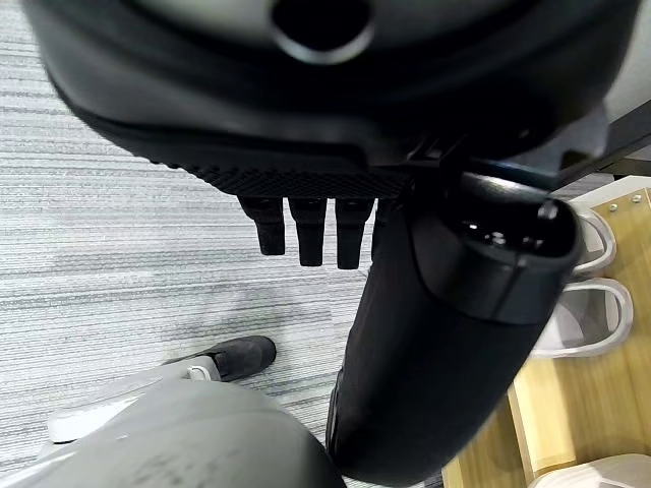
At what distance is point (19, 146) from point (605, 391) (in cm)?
87.0

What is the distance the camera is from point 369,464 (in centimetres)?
7.4

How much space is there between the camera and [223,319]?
51.3 centimetres

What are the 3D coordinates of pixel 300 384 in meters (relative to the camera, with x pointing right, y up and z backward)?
(-0.069, -0.223, -0.530)

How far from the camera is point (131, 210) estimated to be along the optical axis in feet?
1.652

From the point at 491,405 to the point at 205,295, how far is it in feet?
1.704

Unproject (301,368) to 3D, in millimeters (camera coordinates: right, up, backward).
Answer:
(-67, -197, -535)

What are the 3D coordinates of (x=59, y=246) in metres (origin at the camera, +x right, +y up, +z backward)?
(-0.427, 0.013, -0.469)

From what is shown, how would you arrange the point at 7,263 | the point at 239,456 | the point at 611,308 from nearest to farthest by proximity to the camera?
the point at 239,456 < the point at 611,308 < the point at 7,263

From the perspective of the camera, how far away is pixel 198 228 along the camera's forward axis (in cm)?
52.7

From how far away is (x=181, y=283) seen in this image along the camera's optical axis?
506 millimetres

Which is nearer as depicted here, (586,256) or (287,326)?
(586,256)

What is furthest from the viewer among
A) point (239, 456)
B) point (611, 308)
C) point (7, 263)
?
point (7, 263)

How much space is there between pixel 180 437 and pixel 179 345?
0.473 meters

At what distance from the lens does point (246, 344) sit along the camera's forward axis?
49.0cm

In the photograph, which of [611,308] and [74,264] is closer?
[611,308]

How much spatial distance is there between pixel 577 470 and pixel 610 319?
159 millimetres

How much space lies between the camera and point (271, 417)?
6.6 centimetres

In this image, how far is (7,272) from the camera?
44.4 cm

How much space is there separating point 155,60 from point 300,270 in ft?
1.733

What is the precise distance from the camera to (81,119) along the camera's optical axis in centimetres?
5.3

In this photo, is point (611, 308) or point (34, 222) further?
point (34, 222)

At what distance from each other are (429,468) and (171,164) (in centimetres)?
8.7
